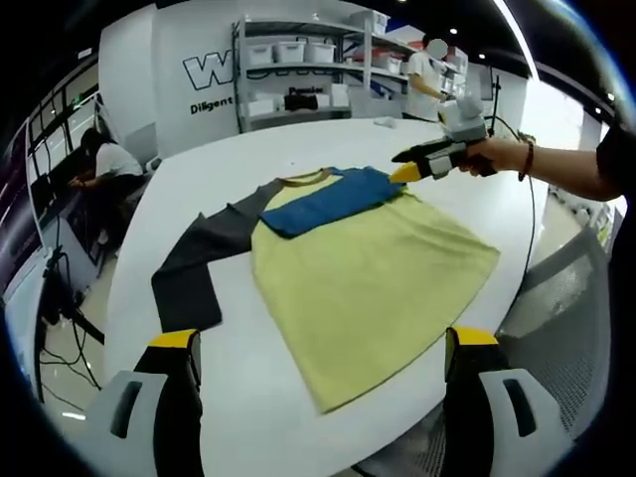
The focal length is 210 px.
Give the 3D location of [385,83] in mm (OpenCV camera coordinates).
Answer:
(1048, -2599, 2733)

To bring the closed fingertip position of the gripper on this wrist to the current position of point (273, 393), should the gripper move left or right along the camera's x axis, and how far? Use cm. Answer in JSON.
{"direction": "left", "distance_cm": 4.3}

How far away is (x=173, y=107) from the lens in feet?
5.203

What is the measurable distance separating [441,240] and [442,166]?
0.122 m

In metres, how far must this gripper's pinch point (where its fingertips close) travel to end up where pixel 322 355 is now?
0.091

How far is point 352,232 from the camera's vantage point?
0.329 metres

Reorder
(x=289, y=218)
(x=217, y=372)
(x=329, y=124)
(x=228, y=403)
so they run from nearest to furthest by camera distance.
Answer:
1. (x=228, y=403)
2. (x=217, y=372)
3. (x=289, y=218)
4. (x=329, y=124)

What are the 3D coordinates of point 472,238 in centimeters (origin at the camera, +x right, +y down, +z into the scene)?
(27.5, -0.1, 31.7)

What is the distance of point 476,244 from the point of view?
0.304 meters

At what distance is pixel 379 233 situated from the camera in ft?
1.074

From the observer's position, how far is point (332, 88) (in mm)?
2020

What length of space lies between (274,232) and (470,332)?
29.7cm

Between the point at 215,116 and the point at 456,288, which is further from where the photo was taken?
the point at 215,116

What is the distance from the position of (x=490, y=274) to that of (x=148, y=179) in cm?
205.1

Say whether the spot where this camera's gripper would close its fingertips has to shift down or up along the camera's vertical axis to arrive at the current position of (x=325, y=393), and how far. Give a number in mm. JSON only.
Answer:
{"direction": "down", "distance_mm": 92}

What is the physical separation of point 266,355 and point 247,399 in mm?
54

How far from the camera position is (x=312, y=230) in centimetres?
33.2

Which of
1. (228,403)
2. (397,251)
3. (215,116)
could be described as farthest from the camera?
(215,116)

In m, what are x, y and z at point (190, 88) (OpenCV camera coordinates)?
(-1.505, -1.701, 1.580)

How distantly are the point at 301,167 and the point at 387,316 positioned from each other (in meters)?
0.437

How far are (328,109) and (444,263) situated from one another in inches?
93.32

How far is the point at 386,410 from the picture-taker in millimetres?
139

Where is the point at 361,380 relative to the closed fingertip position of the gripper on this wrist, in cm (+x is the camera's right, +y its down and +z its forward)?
(3.9, 8.4, 4.1)

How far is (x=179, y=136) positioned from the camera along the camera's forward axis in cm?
182.9

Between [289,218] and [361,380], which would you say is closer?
[361,380]

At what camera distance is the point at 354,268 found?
27.4cm

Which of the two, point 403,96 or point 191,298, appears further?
point 403,96
